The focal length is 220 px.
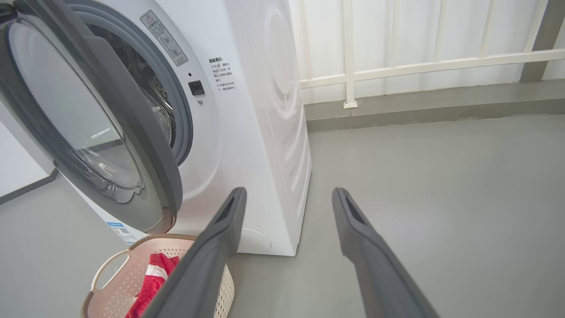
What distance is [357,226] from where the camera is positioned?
8.3cm

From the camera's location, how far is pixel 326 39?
1124 millimetres

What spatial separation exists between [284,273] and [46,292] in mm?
807

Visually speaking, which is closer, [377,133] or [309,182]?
[309,182]

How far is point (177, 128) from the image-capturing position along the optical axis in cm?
42.0

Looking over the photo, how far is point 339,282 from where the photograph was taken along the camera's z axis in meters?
0.521

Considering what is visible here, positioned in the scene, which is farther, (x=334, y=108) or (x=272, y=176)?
(x=334, y=108)

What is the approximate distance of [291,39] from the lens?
0.633 m

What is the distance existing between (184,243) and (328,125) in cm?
92.0

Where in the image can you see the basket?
(111, 274)

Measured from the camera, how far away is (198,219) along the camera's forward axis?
551 millimetres

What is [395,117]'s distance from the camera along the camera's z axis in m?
1.080

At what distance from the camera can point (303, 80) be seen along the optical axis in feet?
4.040

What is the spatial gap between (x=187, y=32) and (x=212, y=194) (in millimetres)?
307

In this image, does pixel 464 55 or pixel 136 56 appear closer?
pixel 136 56

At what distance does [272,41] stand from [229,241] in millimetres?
470

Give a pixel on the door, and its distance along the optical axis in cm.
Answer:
[145, 145], 25.1 cm

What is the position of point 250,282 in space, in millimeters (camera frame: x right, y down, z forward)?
(-81, 279, 568)

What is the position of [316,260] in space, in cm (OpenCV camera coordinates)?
(9.5, 22.8, 58.3)
